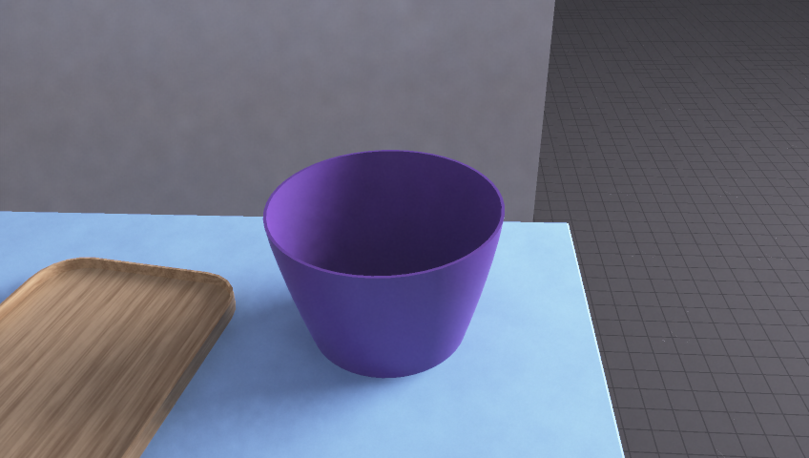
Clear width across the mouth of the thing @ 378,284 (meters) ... 0.184
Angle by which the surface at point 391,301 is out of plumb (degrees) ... 10
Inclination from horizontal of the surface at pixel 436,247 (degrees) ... 76
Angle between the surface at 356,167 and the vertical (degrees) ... 7
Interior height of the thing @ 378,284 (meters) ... 0.119
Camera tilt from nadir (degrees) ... 56
